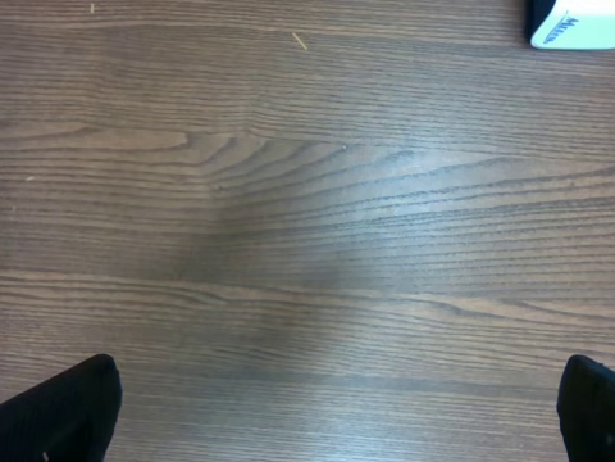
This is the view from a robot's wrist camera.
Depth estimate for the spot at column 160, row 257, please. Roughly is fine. 356 mm
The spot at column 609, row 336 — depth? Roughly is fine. 339 mm
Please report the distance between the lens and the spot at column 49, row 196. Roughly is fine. 359 mm
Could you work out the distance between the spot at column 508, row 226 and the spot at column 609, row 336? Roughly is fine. 131 mm
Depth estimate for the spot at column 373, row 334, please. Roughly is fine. 349 mm
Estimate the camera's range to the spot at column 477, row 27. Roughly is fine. 339 mm
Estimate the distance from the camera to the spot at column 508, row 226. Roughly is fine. 341 mm
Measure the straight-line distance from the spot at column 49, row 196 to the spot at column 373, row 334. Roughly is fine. 295 mm
